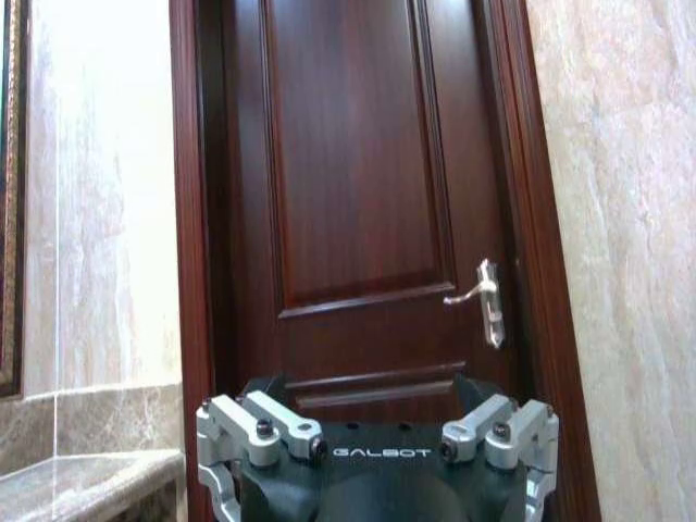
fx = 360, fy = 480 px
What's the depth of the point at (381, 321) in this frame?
86.5 cm
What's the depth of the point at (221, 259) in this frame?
92.5 cm
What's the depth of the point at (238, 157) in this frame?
99.8 cm
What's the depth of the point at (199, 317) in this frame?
84.9 cm
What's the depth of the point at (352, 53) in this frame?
95.0 cm
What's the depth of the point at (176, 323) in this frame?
87.9 cm
